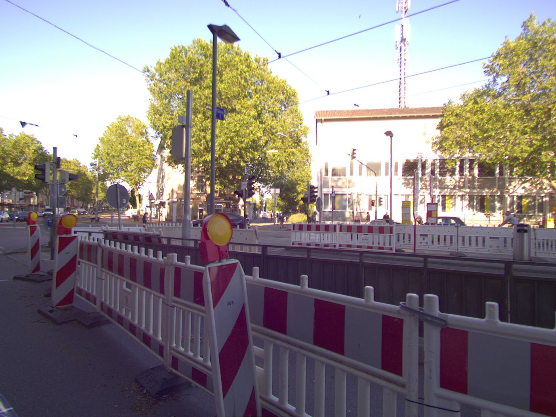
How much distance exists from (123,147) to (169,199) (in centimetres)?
1288

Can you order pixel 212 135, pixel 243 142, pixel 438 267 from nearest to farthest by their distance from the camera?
pixel 212 135 < pixel 438 267 < pixel 243 142

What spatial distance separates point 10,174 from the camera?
197 ft

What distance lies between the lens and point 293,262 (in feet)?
36.1

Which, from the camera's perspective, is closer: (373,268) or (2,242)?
(373,268)

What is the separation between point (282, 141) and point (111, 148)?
109ft

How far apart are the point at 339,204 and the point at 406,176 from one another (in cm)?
865

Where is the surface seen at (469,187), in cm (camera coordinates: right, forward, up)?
(1997, 3799, 210)

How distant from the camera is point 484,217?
37867 mm

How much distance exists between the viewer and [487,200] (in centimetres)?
3816

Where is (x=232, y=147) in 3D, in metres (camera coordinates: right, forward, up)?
(-4.69, 35.31, 6.12)

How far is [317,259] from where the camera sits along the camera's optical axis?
12.1 metres

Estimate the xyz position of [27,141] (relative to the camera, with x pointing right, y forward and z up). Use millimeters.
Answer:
(-51464, 67712, 13380)

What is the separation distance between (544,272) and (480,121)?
22442 millimetres

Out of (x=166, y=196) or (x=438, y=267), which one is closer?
(x=438, y=267)

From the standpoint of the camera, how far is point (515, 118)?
25.8 m

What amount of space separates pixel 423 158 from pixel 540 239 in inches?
1121

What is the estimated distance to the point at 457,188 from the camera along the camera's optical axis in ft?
125

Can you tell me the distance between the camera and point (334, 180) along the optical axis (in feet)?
130

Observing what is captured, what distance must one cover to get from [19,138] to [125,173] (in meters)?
26.6

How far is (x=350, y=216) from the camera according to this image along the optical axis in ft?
130

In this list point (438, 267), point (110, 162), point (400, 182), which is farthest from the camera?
point (110, 162)

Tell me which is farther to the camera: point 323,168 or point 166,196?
point 166,196
